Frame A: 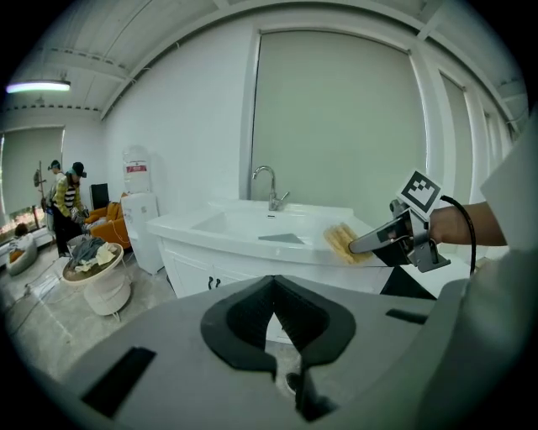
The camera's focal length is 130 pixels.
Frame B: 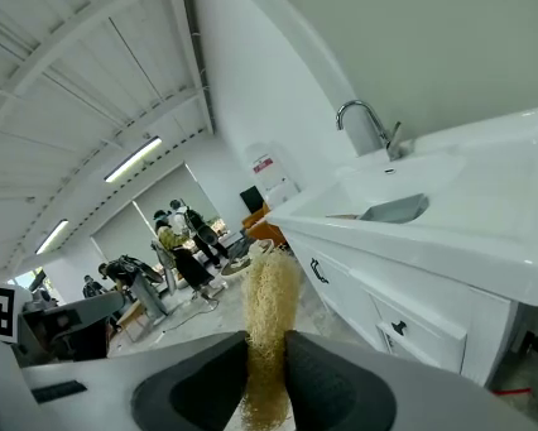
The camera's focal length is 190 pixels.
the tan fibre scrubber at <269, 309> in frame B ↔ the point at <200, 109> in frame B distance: 4209 millimetres.
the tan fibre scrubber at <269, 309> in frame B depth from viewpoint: 96 millimetres.
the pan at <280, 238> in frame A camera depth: 692 millimetres.
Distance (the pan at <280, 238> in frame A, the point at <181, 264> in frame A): 517 millimetres.
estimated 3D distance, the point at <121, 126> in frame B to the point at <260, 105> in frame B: 2409 millimetres.
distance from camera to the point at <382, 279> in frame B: 321 millimetres.
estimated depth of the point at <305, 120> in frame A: 791 millimetres.
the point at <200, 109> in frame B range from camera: 3453 millimetres.
